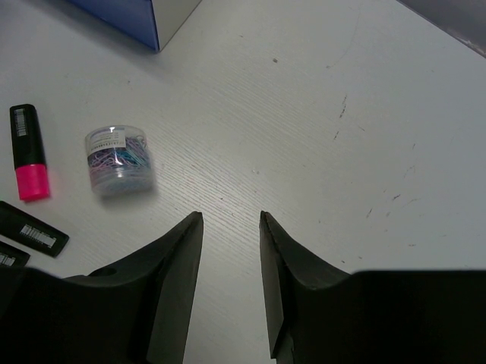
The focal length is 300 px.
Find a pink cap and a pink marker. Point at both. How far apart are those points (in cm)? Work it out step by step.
Pink cap: at (33, 182), depth ≈ 29.3 cm
Pink marker: at (29, 158), depth ≈ 29.8 cm
Offset across the image ≈ 2.5 cm
Depth offset = 29.8 - 29.3 = 0.5 cm
Straight-line distance = √(offset across the image² + depth offset²) = √(2.5² + 0.5²) = 2.5 cm
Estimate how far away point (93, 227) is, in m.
0.306
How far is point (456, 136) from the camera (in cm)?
40.6
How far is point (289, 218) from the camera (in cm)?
34.1
